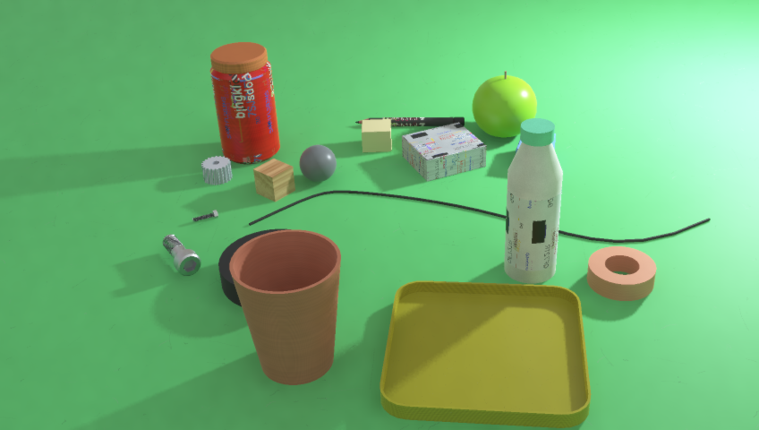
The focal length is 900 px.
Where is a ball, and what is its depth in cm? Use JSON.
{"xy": [318, 163], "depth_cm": 101.3}
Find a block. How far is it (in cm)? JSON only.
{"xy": [376, 135], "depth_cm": 108.4}
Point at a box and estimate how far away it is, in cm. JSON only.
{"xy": [443, 151], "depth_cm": 102.9}
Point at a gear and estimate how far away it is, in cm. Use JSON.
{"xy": [217, 170], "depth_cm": 103.5}
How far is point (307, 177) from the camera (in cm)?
102.8
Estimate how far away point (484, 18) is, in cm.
147.5
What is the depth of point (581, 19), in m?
1.45
